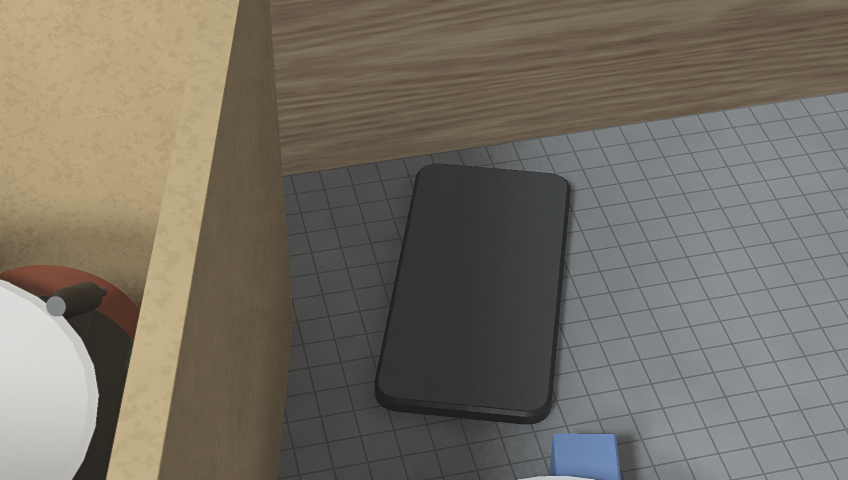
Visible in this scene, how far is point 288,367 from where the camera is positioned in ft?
2.190

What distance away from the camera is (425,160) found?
76.8 cm

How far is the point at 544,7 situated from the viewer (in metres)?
2.010

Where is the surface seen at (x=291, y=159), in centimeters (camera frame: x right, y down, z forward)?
(-15.2, -9.3, 178.7)

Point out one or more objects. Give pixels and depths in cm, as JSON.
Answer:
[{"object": "phone", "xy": [477, 296], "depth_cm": 68.8}]

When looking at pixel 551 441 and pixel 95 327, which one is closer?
pixel 95 327

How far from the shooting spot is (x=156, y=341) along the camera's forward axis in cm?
37.9

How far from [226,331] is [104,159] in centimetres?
17.3

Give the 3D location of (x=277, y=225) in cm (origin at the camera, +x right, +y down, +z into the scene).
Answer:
(-5.8, -0.6, 61.3)

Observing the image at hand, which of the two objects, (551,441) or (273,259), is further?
(551,441)

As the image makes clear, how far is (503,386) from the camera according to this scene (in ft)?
2.131

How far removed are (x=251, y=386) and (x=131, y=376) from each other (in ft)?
0.528

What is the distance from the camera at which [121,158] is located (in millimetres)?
611

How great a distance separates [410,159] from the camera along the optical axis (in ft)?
2.523

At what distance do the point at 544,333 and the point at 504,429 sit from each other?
5.1 centimetres

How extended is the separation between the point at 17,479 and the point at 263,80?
174 mm

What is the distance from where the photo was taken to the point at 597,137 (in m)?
0.782

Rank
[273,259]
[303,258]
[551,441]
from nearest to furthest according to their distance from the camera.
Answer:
[273,259] < [551,441] < [303,258]
